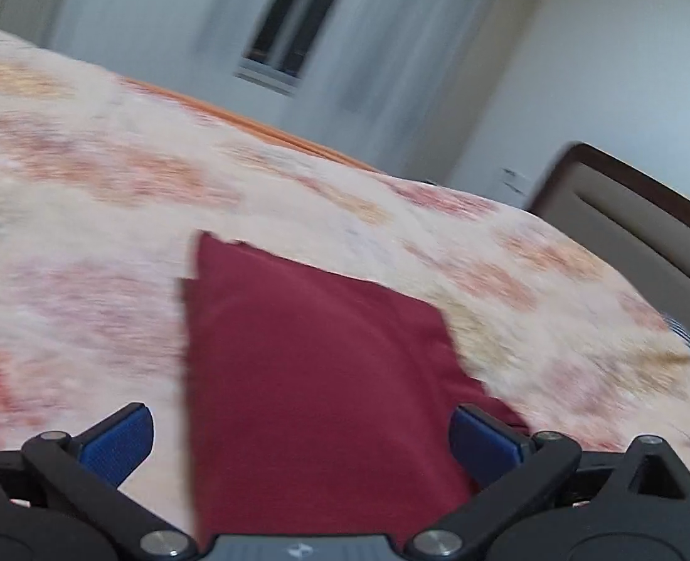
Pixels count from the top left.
Question: Find the depth of the surface at (293, 170).
Answer: 0.70m

Question: From the camera, how far is the surface at (593, 247)?
Answer: 1.73m

Question: what is distance of the surface at (437, 71) to the camera
Answer: 2.76m

Question: What's the distance to the surface at (635, 68) from the camera position?
Answer: 1.85m

